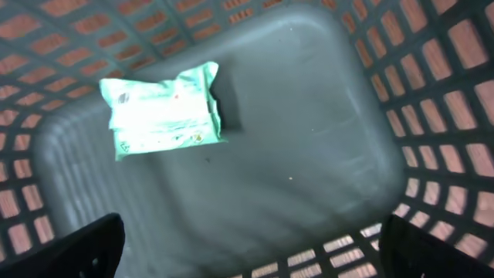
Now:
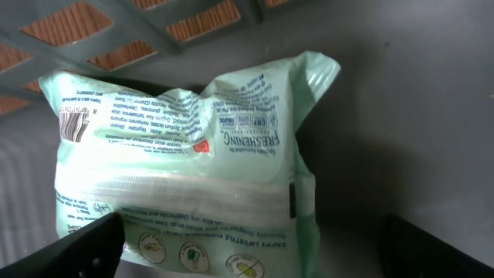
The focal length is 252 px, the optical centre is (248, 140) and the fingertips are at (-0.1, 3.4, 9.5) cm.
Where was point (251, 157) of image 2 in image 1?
[194, 96]
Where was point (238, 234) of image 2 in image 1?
[193, 123]
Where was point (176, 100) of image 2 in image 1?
[164, 84]
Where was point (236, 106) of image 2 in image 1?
[187, 81]
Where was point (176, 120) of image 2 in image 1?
[165, 90]
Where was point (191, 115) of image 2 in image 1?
[171, 87]
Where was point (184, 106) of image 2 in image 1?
[168, 85]
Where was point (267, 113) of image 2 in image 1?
[197, 81]
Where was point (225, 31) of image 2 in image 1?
[180, 51]
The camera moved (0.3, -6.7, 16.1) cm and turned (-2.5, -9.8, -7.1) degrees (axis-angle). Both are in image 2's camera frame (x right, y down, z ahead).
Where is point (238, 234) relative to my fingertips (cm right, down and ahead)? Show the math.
Match in image 1: (193, 123)
Lens distortion: small
Without the rotation = (193, 123) rotated by (2.5, 9.8, 7.1) degrees = (240, 108)
Shift in y = 108 - 234 = -126 px
Pixels from centre = 108 - 140 = -32 px
Depth = (focal length * move down - pixels from centre * move ahead) / shift = (252 * (-6.7) - (-32) * 16.1) / (-126) = (-1688.4 - (-515.2)) / (-126) = -1173.2 / (-126) = 9.3 cm
Right of the camera = (x - centre x) * depth / focal length = (238 - 248) * 9.3 / 252 = -0.4 cm
Down from the camera = (y - centre y) * depth / focal length = (234 - 140) * 9.3 / 252 = 3.5 cm
Offset = (right, down, depth) - fingertips = (-0.4, 3.5, 9.3) - (-0.1, 3.4, 9.5) = (-0.3, 0.1, -0.2) cm
Would the fingertips close on that exact spot? yes
